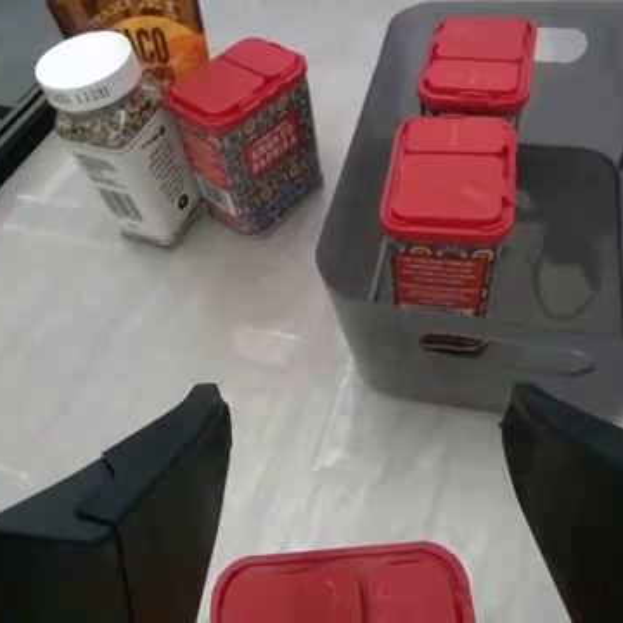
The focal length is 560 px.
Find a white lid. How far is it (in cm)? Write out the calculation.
Location: (90, 68)
Edge pixels: (45, 93), (132, 49)
Size in pixels = √((132 - 45)² + (93 - 49)²) = 97 px
Actual size ≈ 4.7 cm
Depth = focal length × actual size / size in pixels = 560 × 4.7 / 97 = 27.1 cm
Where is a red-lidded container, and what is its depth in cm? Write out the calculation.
Location: (241, 104)
Edge pixels: (223, 52), (287, 213)
Size in pixels = √((287 - 223)² + (213 - 52)²) = 173 px
Actual size ≈ 9.8 cm
Depth = focal length × actual size / size in pixels = 560 × 9.8 / 173 = 31.7 cm
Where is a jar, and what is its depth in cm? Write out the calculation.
Location: (118, 132)
Edge pixels: (64, 42), (181, 232)
Size in pixels = √((181 - 64)² + (232 - 42)²) = 223 px
Actual size ≈ 11.9 cm
Depth = focal length × actual size / size in pixels = 560 × 11.9 / 223 = 29.9 cm
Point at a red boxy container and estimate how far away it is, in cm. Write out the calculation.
Location: (398, 582)
Edge pixels: (217, 582), (468, 582)
Size in pixels = 468 - 217 = 251 px
Actual size ≈ 6.3 cm
Depth = focal length × actual size / size in pixels = 560 × 6.3 / 251 = 14.1 cm
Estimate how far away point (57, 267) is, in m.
0.358
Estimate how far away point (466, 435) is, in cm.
26.3
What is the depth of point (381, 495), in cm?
25.1
